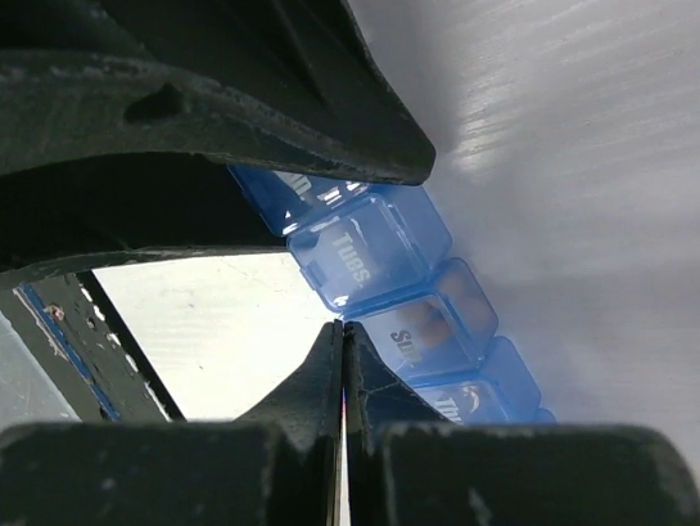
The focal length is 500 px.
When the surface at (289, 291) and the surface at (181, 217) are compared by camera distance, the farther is the surface at (289, 291).
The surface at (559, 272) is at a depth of 13 centimetres.
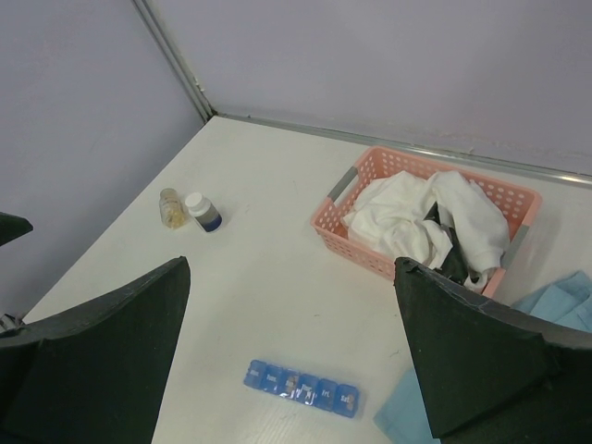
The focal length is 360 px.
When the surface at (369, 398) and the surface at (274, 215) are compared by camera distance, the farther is the surface at (274, 215).
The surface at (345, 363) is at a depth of 54 centimetres.
